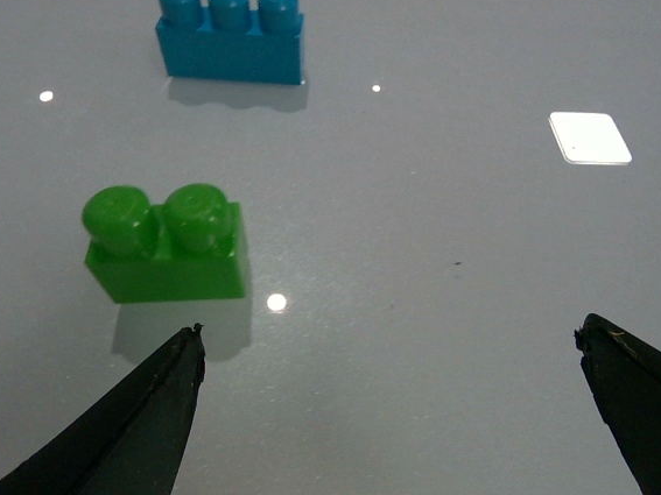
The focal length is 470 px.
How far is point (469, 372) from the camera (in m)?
0.218
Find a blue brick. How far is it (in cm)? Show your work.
Position in the image: (230, 34)
Opposite edges: (156, 27), (299, 37)
Size in the image = √((299 - 156)² + (37 - 27)²) = 143 px
Actual size ≈ 9.4 cm
Depth = focal length × actual size / size in the image = 470 × 9.4 / 143 = 30.9 cm
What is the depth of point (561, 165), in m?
0.309
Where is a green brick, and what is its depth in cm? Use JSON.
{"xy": [168, 244], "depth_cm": 19.8}
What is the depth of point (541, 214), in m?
0.280
